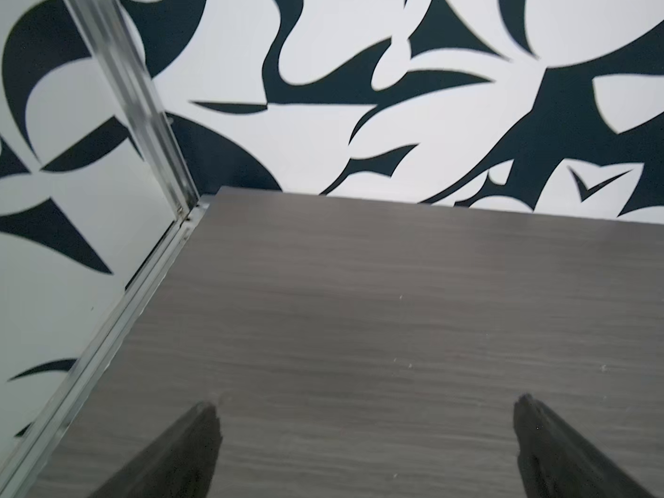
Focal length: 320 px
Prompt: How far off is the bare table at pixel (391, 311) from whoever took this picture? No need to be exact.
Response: approximately 33 centimetres

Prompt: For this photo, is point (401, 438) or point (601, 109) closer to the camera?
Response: point (401, 438)

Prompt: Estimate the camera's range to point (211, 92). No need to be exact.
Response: approximately 40 centimetres

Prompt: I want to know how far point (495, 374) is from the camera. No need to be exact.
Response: approximately 29 centimetres

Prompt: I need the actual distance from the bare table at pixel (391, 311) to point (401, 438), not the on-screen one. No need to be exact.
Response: approximately 11 centimetres

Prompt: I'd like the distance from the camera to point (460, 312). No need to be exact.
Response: approximately 33 centimetres

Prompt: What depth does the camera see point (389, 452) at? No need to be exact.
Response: approximately 25 centimetres

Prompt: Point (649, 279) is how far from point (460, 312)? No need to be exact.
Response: approximately 25 centimetres

